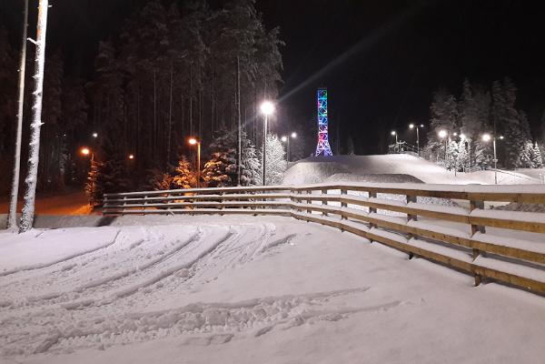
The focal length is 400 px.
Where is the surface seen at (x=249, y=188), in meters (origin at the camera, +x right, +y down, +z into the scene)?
(-0.98, 0.29, 16.91)

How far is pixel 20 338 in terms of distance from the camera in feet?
13.5

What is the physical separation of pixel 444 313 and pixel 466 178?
58.6 metres

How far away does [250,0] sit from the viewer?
1437 inches

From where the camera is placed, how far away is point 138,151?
56000 mm

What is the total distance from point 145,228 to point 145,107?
56171 millimetres

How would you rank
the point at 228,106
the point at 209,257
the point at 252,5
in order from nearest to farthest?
the point at 209,257, the point at 252,5, the point at 228,106

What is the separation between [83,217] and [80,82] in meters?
61.2

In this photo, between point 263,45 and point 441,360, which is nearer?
point 441,360

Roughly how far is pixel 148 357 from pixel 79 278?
3563 mm

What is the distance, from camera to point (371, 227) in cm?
827

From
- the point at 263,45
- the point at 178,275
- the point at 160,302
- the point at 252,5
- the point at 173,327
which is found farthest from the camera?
the point at 263,45

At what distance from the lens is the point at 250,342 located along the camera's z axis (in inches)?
153

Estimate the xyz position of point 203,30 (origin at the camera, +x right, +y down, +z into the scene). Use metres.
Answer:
(-9.07, -19.74, 52.28)

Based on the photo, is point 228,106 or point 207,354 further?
point 228,106

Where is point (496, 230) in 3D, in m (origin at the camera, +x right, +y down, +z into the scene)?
(5.34, 1.16, 9.55)

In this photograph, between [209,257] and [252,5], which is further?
[252,5]

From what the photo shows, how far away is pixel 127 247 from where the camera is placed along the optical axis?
9.30 m

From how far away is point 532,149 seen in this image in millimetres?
79188

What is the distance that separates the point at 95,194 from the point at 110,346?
1574 inches

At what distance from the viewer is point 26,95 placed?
184 ft

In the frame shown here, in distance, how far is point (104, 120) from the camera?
7412cm

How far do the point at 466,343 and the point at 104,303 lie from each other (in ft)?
14.0
